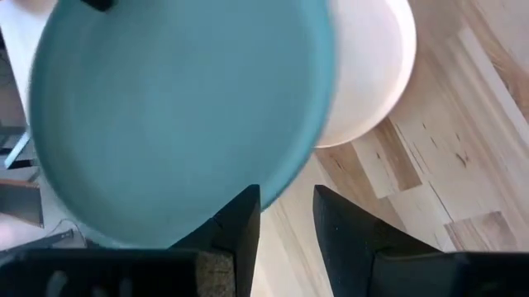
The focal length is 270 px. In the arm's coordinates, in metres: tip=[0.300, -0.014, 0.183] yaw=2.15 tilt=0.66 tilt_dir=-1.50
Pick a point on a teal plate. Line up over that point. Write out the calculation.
Teal plate: at (183, 85)
Spot straight below the gripper: (384, 162)
Error right in the image ≈ -0.080 m
Error up in the image ≈ 0.056 m
Image right, in the arm's axes = (cos(yaw), sin(yaw)) = (cos(2.15), sin(2.15)) = (-0.547, 0.837)
Image up, in the arm's axes = (-sin(yaw), cos(yaw)) = (-0.837, -0.547)
Move = error right × image right + error up × image up = -0.080 × (-0.547, 0.837) + 0.056 × (-0.837, -0.547) = (-0.003, -0.098) m
New position = tip + move = (0.300, -0.014) + (-0.003, -0.098) = (0.297, -0.112) m
Distance to move = √((-0.003)² + (-0.098)²) = 0.098 m
Lined up before moving (within 0.02 m)? 0.098 ≥ 0.02, so no
